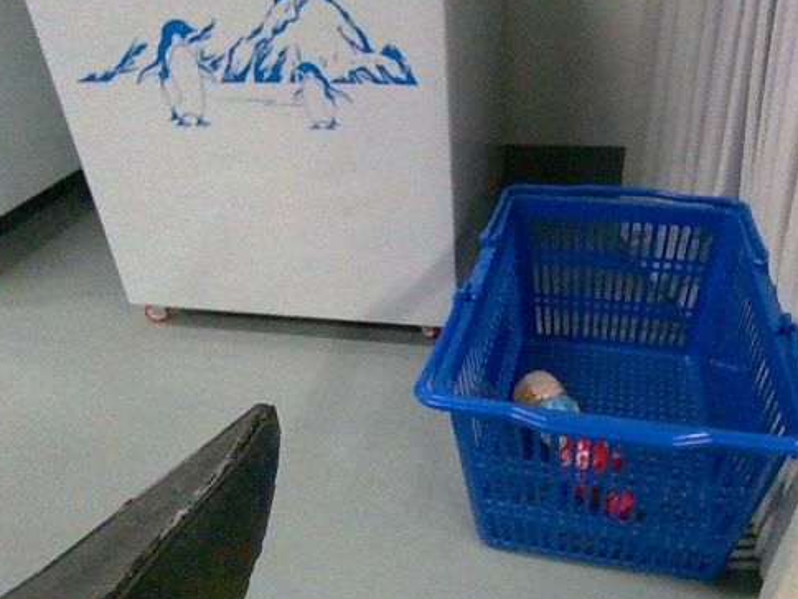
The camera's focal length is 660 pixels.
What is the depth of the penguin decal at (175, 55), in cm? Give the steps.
Actual size ~ 12.4 cm
Edge pixels: (171, 120), (178, 20)
Size in pixels = sqrt((178 - 171)**2 + (120 - 20)**2) = 100 px
Depth = focal length * actual size / size in pixels = 660 * 12.4 / 100 = 81.8 cm
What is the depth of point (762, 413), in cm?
61.1
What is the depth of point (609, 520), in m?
0.632
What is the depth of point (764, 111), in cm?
69.8
